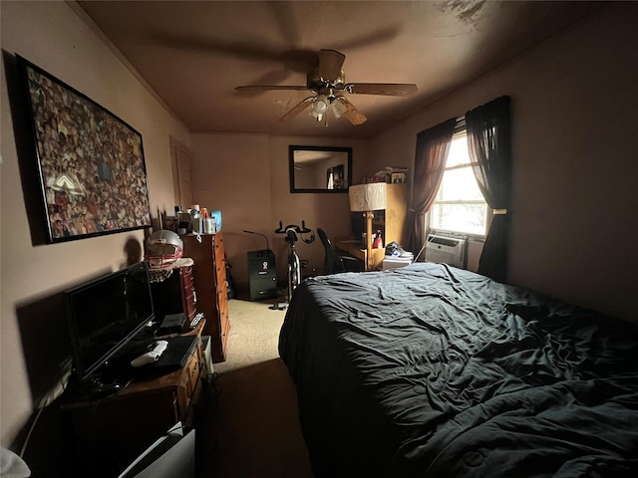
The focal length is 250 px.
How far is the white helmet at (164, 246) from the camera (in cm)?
174.6
